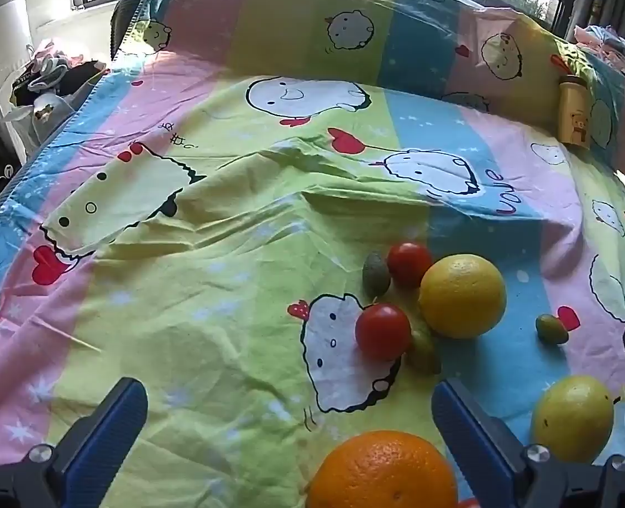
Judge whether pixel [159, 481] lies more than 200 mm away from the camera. no
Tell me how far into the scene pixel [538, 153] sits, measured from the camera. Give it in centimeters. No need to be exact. It's roughly 41 cm from the lens.
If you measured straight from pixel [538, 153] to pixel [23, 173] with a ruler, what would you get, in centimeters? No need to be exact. About 67 cm.
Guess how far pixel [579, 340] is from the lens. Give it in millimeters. It's roughly 205 mm from the lens.
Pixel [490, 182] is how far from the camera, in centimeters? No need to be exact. Pixel [490, 182] sits about 32 cm away.
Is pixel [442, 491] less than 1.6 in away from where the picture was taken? no
